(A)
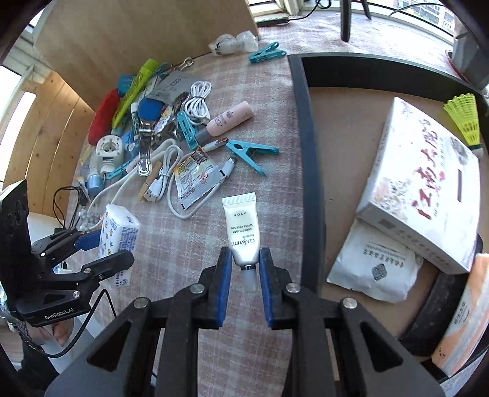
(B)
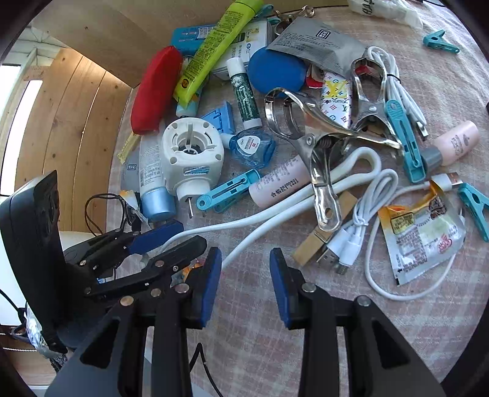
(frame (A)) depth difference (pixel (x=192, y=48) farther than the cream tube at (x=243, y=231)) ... 0.169 m
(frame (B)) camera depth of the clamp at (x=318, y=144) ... 0.096 m
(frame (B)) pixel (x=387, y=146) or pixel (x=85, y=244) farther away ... pixel (x=85, y=244)
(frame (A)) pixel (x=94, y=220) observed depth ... 0.300 m
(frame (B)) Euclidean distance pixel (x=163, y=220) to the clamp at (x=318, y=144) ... 0.183 m
